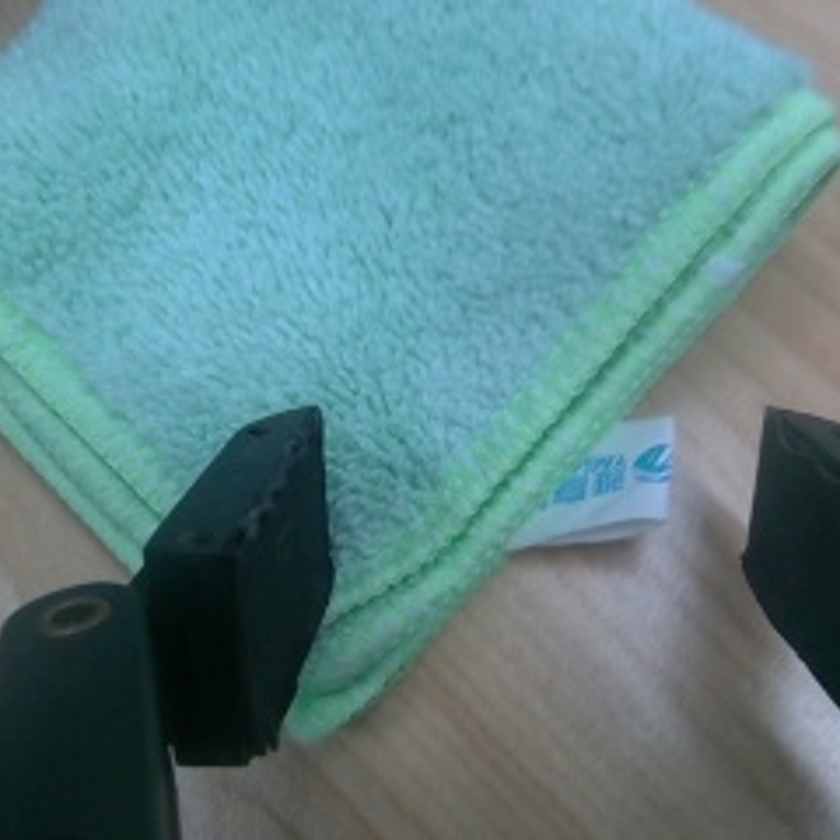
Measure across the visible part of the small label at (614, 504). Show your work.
Real span ~ 1.3 cm
Edge pixels: (578, 471), (642, 530)
Apparent span = sqrt((642 - 578)**2 + (530 - 471)**2) = 87 px
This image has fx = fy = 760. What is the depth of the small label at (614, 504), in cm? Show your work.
Depth = focal length * real span / apparent span = 760 * 1.3 / 87 = 11.4 cm
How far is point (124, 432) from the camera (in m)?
0.10
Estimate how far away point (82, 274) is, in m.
0.12
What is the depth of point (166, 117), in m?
0.13
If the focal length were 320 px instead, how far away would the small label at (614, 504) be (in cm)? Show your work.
Depth = focal length * real span / apparent span = 320 * 1.3 / 87 = 4.8 cm
